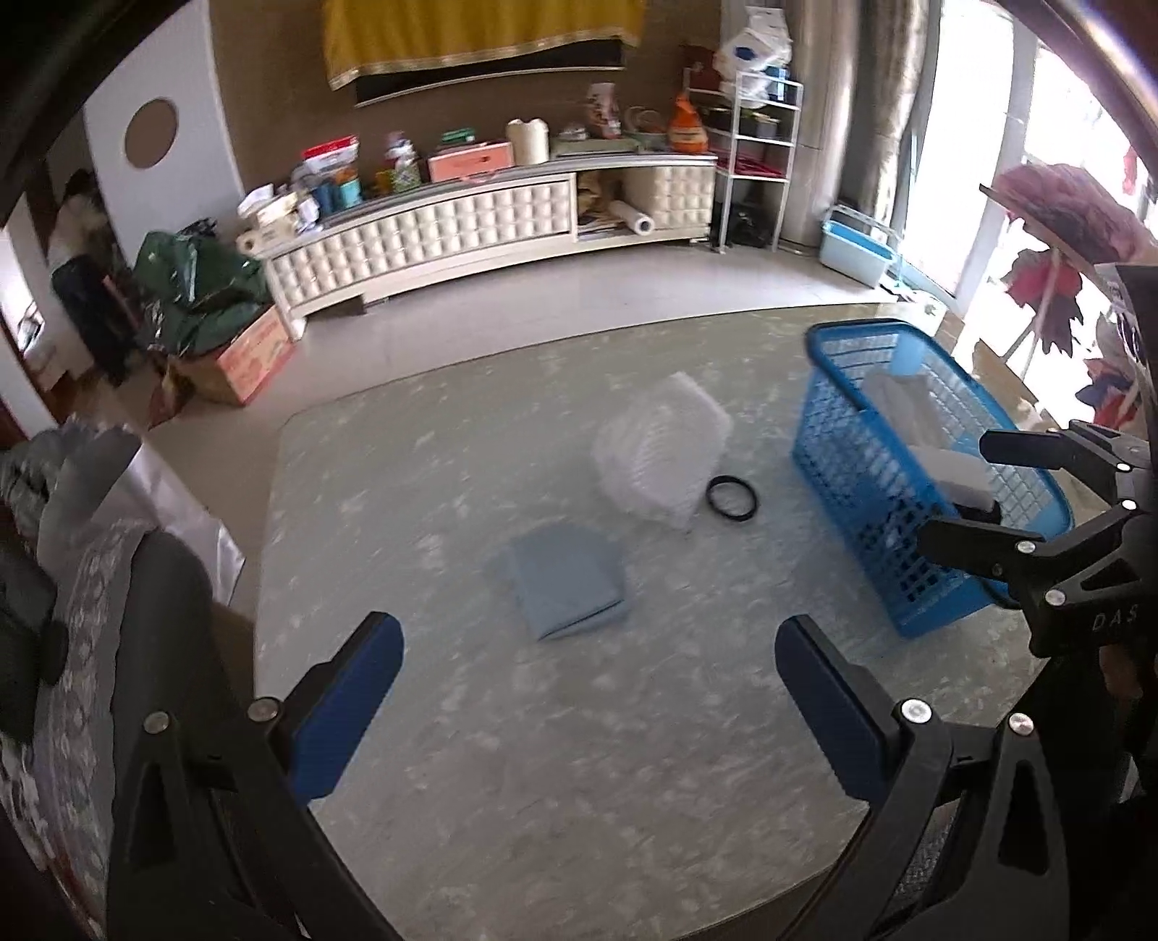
1. To bring the cloth at [567, 583] to the basket at [855, 464], is the motion to the right or to the left in the image?
right
2. Does the cloth at [567, 583] have a width above 4.2 inches? True or false?
false
